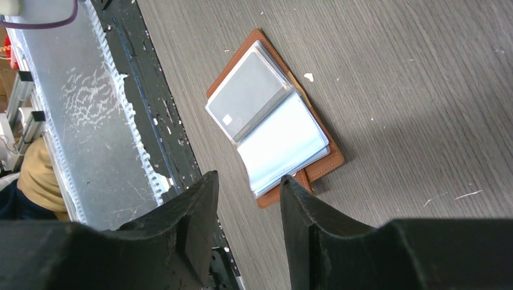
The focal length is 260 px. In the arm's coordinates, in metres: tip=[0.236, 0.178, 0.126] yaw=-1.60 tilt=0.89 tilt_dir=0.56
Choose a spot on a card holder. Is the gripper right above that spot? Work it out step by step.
Card holder: at (325, 165)
Where the gripper would land: (311, 154)
Error right in the picture ≈ 0.011 m
Error up in the picture ≈ -0.011 m
Picture right, in the arm's axes = (cos(yaw), sin(yaw)) = (cos(-1.60), sin(-1.60)) = (-0.029, -1.000)
Picture up, in the arm's axes = (-sin(yaw), cos(yaw)) = (1.000, -0.029)
Move = error right × picture right + error up × picture up = 0.011 × (-0.029, -1.000) + (-0.011) × (1.000, -0.029) = (-0.011, -0.011) m
Target = tip + move = (0.236, 0.178) + (-0.011, -0.011) = (0.225, 0.167) m
Length of the move = √((-0.011)² + (-0.011)²) = 0.016 m
Lined up (within 0.02 m)? 0.016 < 0.02, so yes
